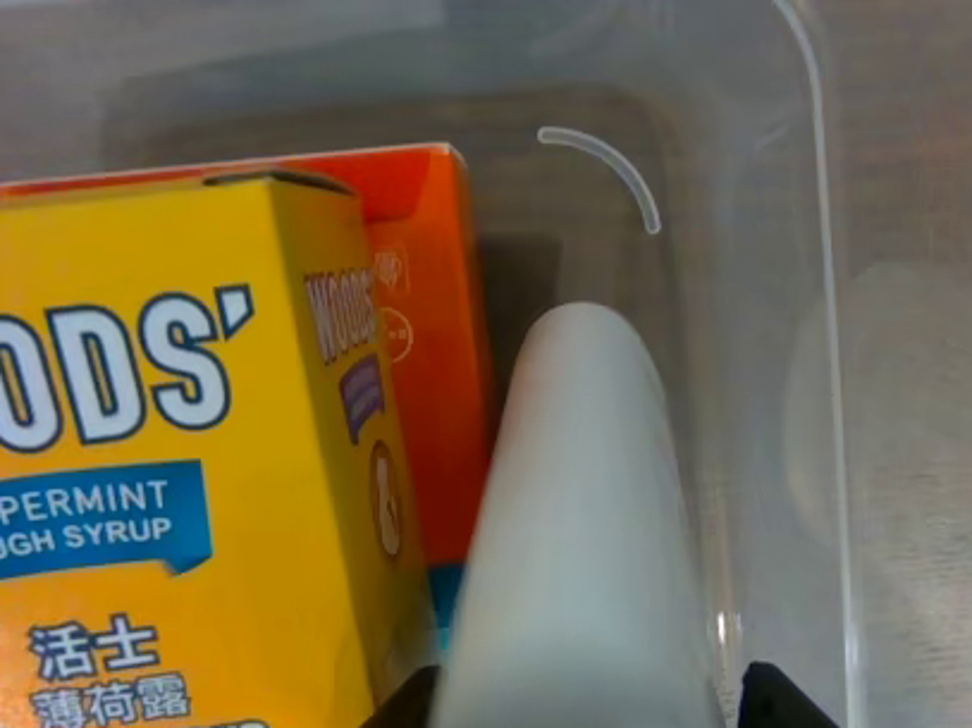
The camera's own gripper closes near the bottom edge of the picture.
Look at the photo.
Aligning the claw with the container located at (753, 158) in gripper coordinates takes 3 cm to the right and 5 cm up.
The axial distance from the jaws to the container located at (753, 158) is 10 cm.
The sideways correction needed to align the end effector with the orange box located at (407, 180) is 3 cm to the left.
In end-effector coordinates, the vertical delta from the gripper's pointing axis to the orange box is 5 cm up.
